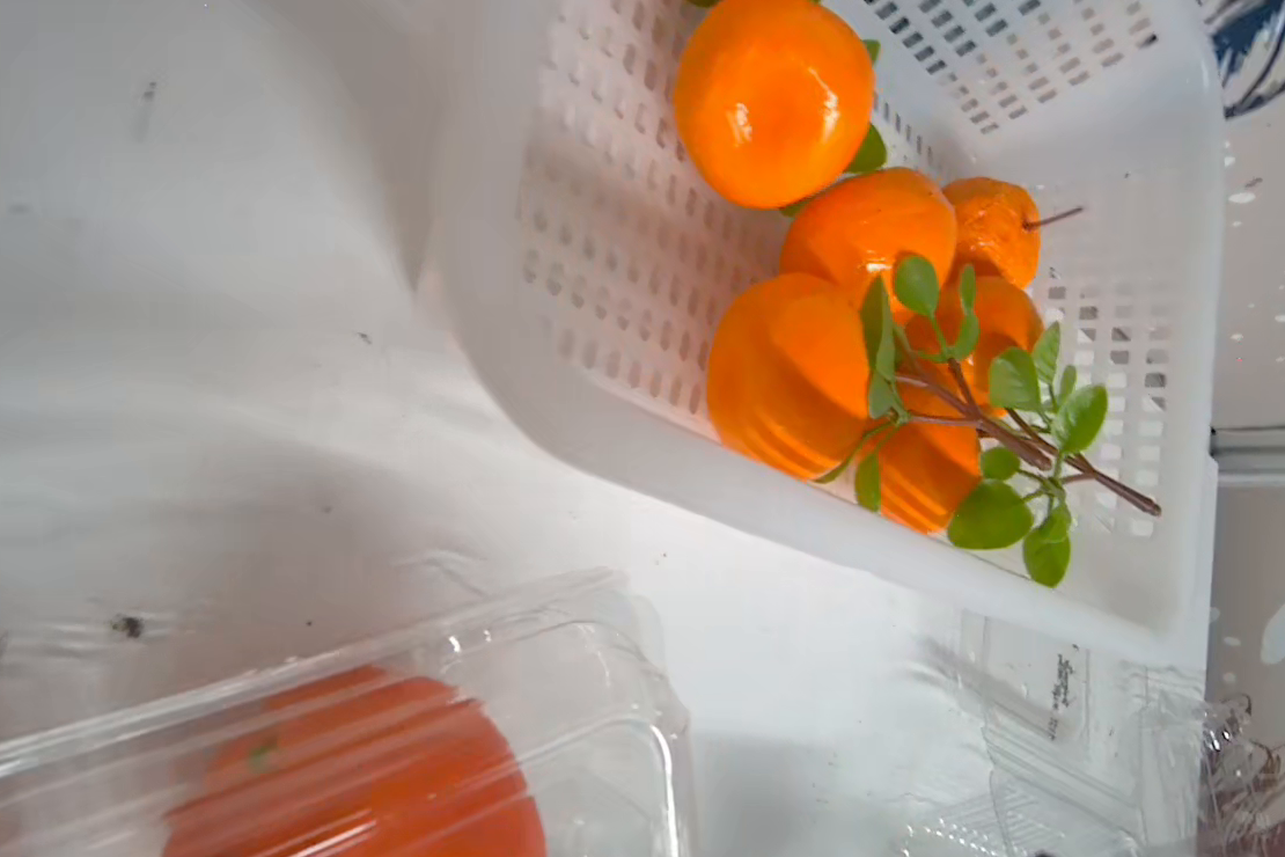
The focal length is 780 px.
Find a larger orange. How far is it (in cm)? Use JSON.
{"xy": [773, 99], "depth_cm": 24.0}
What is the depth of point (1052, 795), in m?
0.473
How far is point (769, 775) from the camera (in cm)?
31.2
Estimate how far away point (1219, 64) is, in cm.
36.5
